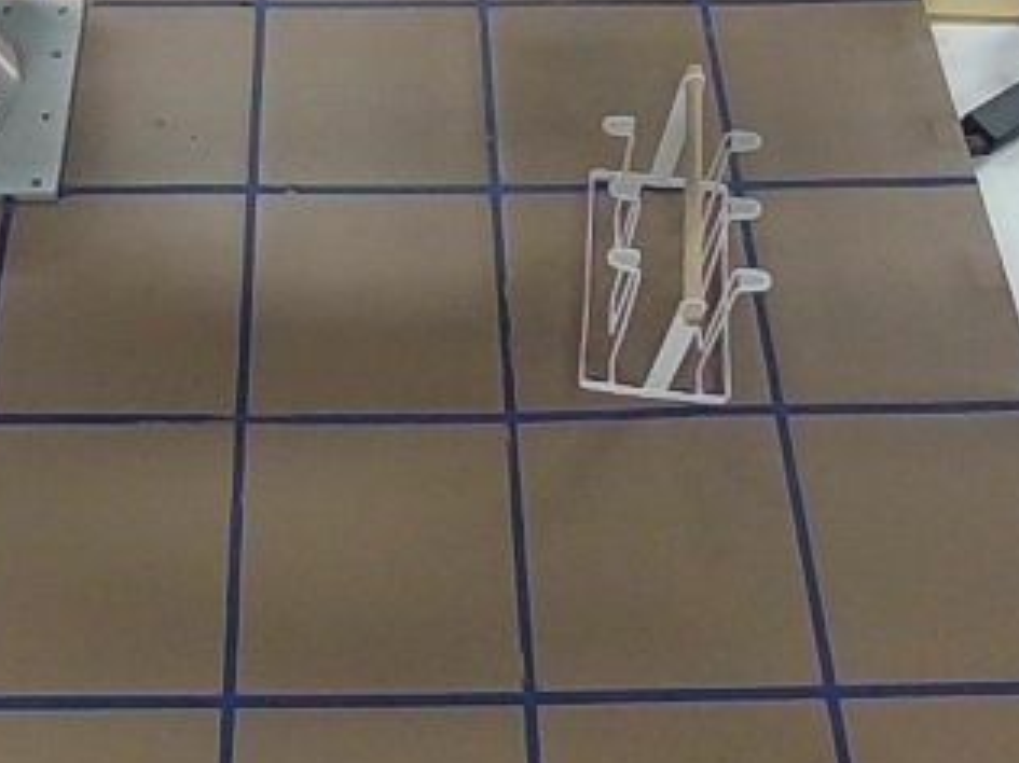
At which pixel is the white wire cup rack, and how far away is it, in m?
(658, 286), 1.118 m
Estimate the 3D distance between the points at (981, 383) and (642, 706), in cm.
43.2
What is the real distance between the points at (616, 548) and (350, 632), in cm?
23.2
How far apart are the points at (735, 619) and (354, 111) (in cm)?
59.9
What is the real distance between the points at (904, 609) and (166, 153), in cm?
78.4
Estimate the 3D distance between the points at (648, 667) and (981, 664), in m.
0.266
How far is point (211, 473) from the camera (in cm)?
103.7
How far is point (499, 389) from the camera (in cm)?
107.1
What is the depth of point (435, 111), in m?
1.227
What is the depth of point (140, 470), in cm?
103.9
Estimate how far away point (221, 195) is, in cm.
117.8
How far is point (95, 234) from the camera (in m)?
1.155
